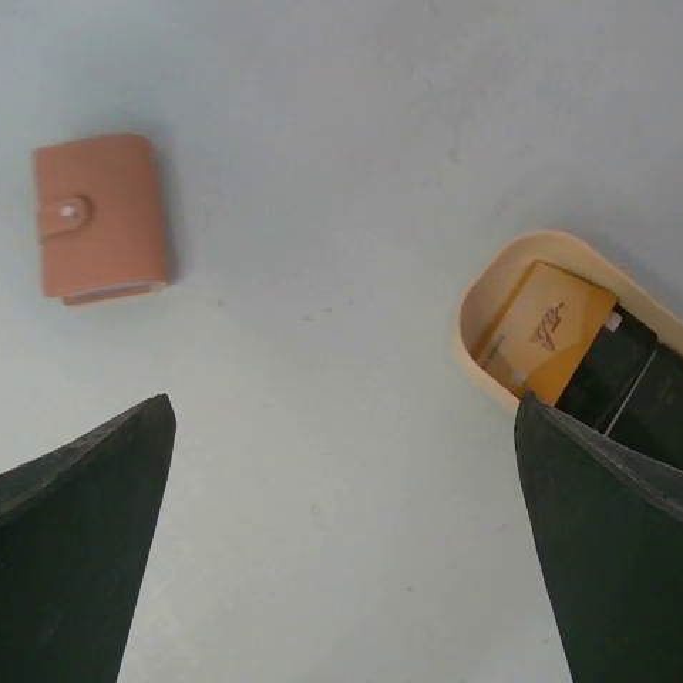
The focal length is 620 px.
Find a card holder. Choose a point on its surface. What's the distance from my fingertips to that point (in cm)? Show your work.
Where the fingertips would meet: at (341, 411), depth ≈ 14.9 cm
Card holder: at (101, 234), depth ≈ 39.0 cm
Ahead = object depth − fingertip depth = 39.0 − 14.9 = 24.1 cm
Right of the fingertips ≈ -15.5 cm
Down from the fingertips ≈ -8.5 cm
Straight-line distance = √(ahead² + right² + down²) = √(24.1² + (-15.5)² + (-8.5)²) = 29.9 cm
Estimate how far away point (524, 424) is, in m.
0.142
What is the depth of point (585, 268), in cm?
37.5
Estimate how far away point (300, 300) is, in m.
0.405
